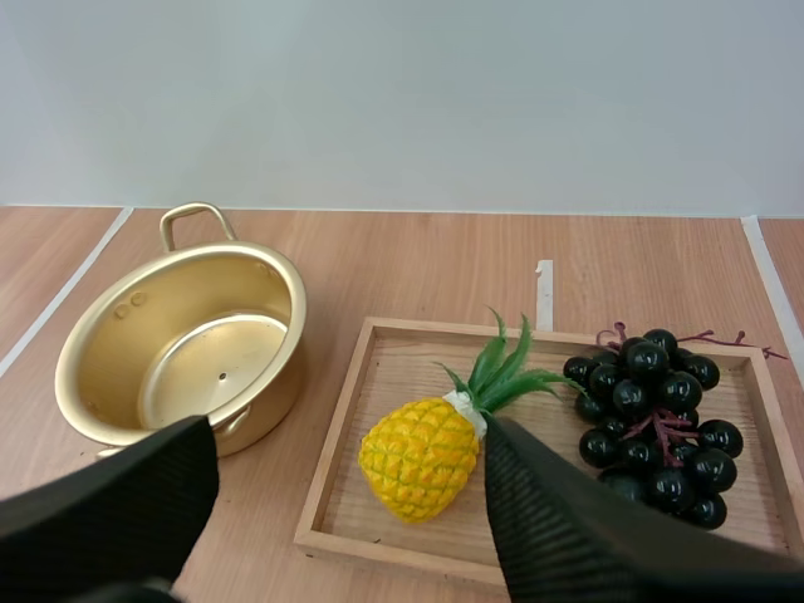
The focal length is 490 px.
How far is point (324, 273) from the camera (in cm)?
43.4
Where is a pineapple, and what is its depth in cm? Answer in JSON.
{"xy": [417, 459], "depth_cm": 24.4}
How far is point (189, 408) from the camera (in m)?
0.356
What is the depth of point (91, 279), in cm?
47.5
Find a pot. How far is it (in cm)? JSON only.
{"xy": [194, 333], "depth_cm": 39.9}
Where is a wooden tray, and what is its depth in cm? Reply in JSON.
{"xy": [344, 521], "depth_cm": 28.5}
